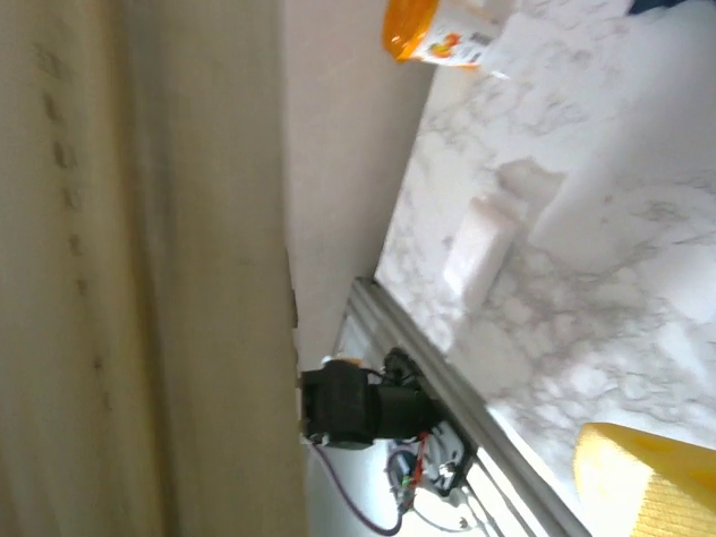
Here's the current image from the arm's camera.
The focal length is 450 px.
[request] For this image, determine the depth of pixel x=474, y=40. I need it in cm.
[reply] Close to 49.3 centimetres.
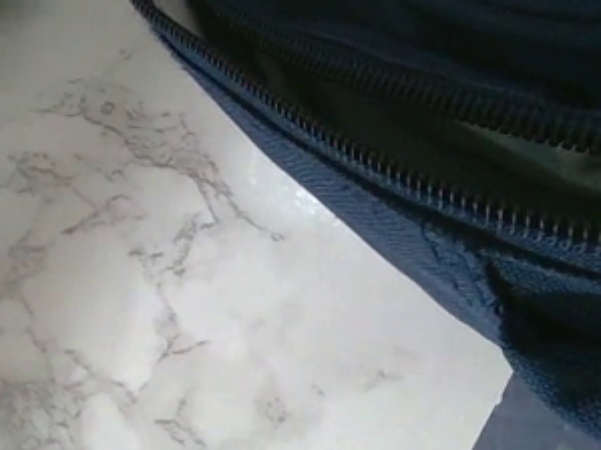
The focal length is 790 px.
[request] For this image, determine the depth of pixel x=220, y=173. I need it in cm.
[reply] Close to 21.0 centimetres.
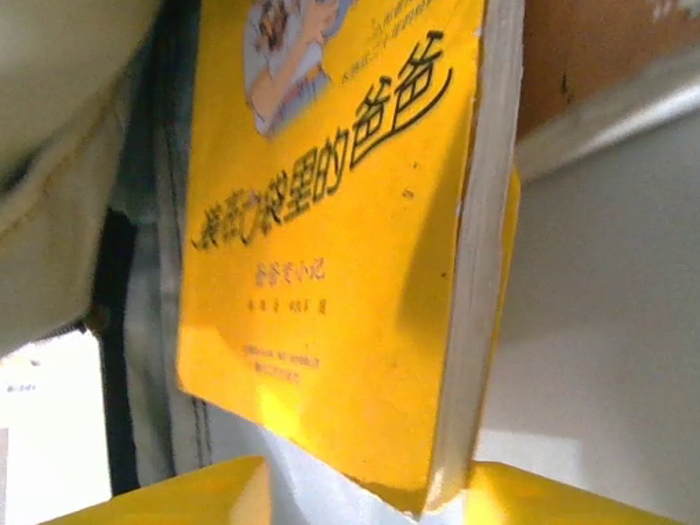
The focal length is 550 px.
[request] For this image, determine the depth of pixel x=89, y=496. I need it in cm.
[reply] Close to 39.1 centimetres.
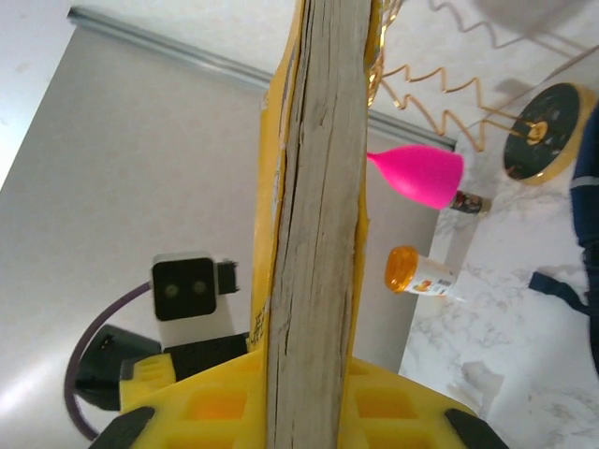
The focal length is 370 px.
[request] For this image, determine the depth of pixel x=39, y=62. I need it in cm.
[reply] Close to 87.4 centimetres.
